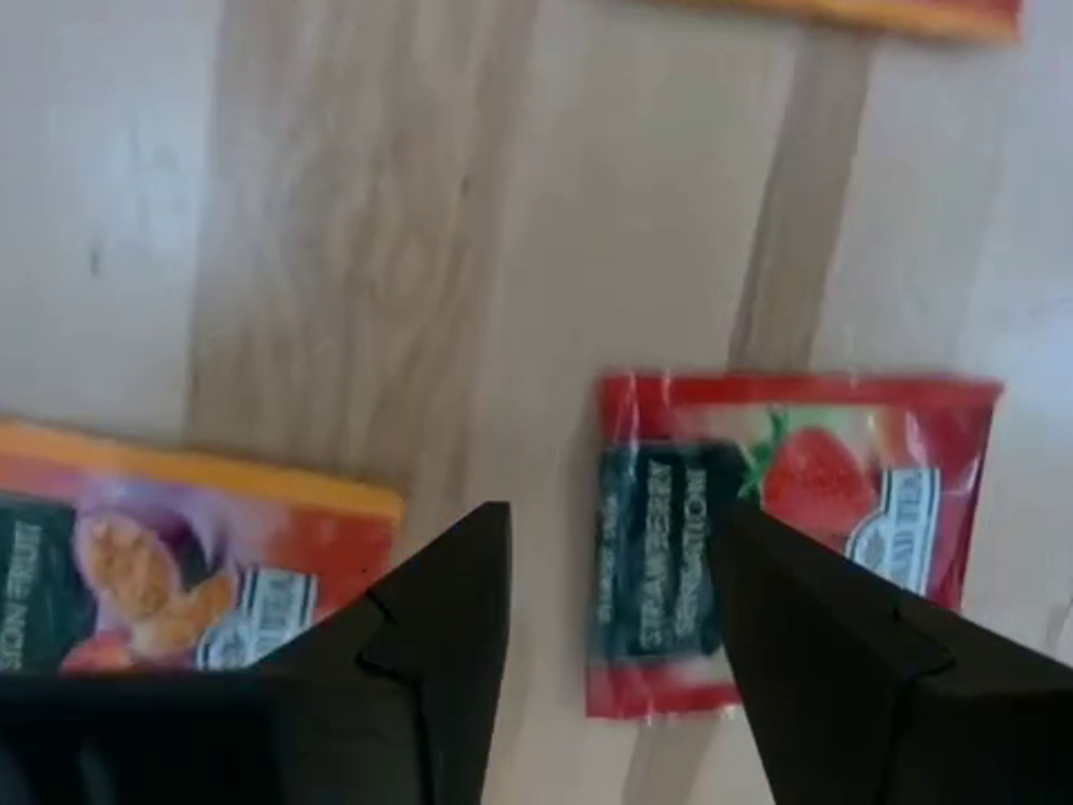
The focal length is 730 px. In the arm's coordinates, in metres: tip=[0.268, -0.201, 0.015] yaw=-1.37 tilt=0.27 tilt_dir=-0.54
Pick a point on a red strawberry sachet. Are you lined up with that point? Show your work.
Red strawberry sachet: at (814, 479)
Where the gripper would land: (582, 496)
Gap right in the image ≈ 0.045 m
Gap up in the image ≈ 0.002 m
Image right, in the arm's axes = (cos(yaw), sin(yaw)) = (cos(-1.37), sin(-1.37)) = (0.199, -0.980)
Image up, in the arm's axes = (-sin(yaw), cos(yaw)) = (0.980, 0.199)
Move = gap right * image right + gap up * image up = 0.045 * (0.199, -0.980) + 0.002 * (0.980, 0.199) = (0.011, -0.044) m
Goal = tip + move = (0.268, -0.201) + (0.011, -0.044) = (0.279, -0.245) m
Length of the move = sqrt(0.011^2 + (-0.044)^2) = 0.045 m
Lined up (within 0.02 m)? 0.045 >= 0.02, so no
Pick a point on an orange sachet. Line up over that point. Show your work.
Orange sachet: at (121, 571)
Where the gripper would land: (582, 496)
Gap right in the image ≈ -0.079 m
Gap up in the image ≈ -0.007 m
Image right, in the arm's axes = (cos(yaw), sin(yaw)) = (cos(-1.37), sin(-1.37)) = (0.199, -0.980)
Image up, in the arm's axes = (-sin(yaw), cos(yaw)) = (0.980, 0.199)
Move = gap right * image right + gap up * image up = -0.079 * (0.199, -0.980) + (-0.007) * (0.980, 0.199) = (-0.023, 0.076) m
Goal = tip + move = (0.268, -0.201) + (-0.023, 0.076) = (0.245, -0.125) m
Length of the move = sqrt((-0.023)^2 + 0.076^2) = 0.079 m
Lined up before moving (within 0.02 m)? 0.079 >= 0.02, so no
